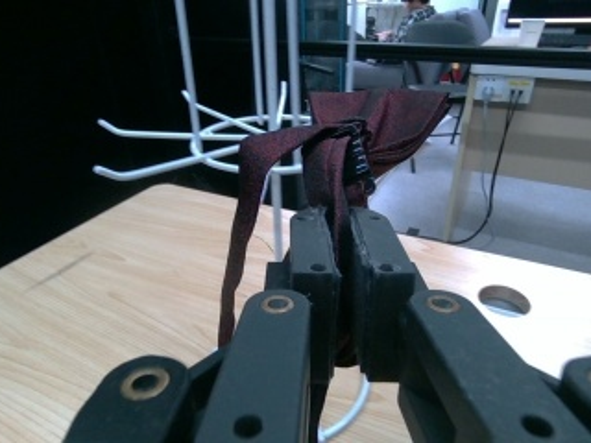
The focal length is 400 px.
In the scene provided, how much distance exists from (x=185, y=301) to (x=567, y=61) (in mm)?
1044

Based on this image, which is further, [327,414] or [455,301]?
[327,414]

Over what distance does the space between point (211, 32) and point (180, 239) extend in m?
0.995

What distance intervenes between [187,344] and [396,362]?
0.327 metres

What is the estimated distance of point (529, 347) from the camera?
1.147 feet

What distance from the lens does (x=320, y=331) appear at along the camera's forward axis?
3.15 inches

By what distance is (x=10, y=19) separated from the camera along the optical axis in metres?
0.933

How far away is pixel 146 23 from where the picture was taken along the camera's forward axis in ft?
4.137

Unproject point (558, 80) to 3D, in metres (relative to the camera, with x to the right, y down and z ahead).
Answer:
(0.814, -0.438, 1.215)

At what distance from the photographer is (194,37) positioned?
4.337 feet

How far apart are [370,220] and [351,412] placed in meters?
0.250

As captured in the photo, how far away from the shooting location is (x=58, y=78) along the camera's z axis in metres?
1.062

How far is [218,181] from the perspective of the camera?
1608 mm

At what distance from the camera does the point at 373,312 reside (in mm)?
78

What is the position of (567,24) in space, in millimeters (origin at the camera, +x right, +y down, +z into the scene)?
(955, -691, 1376)

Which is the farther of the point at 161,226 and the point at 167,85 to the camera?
the point at 167,85

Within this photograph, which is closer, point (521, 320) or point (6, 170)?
point (521, 320)
